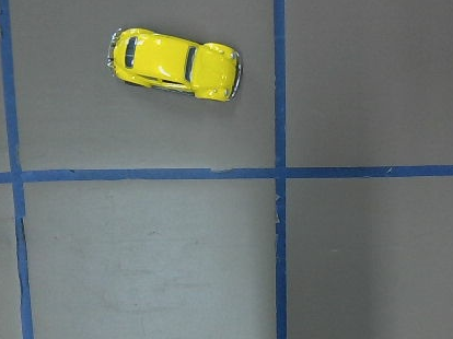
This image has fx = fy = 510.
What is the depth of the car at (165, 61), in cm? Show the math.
Real size ≈ 12.0 cm
Edge pixels: (108, 50), (240, 76)
Apparent size = √((240 - 108)² + (76 - 50)²) = 135 px
Distance = focal length · real size / apparent size = 510 · 12.0 / 135 = 45.3 cm
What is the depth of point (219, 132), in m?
0.47
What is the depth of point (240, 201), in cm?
47.3
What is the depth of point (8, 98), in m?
0.46
